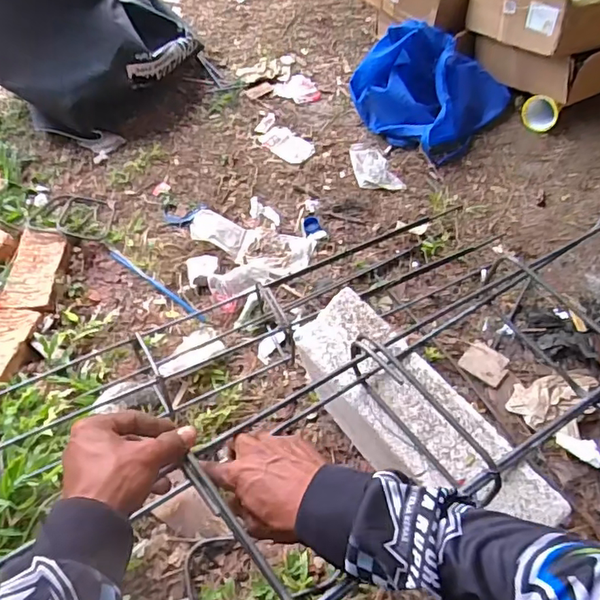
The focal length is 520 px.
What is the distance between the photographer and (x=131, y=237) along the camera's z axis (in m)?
0.951

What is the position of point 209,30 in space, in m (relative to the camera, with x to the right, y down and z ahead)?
(-0.235, -0.697, 1.340)

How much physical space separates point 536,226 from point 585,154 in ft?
0.724

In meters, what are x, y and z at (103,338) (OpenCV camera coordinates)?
(-0.318, 0.062, 0.835)

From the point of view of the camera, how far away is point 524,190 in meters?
0.998

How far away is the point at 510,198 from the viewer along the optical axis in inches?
39.17

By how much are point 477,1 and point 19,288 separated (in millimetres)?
1023

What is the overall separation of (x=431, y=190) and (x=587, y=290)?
1.098 ft

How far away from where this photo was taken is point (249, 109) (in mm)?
1162

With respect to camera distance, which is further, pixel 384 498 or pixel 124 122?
pixel 124 122

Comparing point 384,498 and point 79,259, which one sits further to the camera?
point 79,259

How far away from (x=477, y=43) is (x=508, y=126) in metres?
0.188

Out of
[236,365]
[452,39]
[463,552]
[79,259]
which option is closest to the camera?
[463,552]

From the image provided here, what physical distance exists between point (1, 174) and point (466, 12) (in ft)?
3.298

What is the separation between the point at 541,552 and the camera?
31.4cm

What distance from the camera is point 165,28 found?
111.0 cm

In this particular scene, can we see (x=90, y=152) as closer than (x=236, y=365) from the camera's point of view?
No

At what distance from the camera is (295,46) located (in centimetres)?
128.7

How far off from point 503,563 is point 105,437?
291 millimetres

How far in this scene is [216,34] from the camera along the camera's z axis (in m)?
1.328

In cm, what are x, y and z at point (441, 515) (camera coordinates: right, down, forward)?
(9.5, 14.5, 34.8)

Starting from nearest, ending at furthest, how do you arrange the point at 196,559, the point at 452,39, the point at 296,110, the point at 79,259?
the point at 196,559, the point at 79,259, the point at 452,39, the point at 296,110

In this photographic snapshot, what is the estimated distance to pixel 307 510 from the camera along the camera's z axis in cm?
38.6
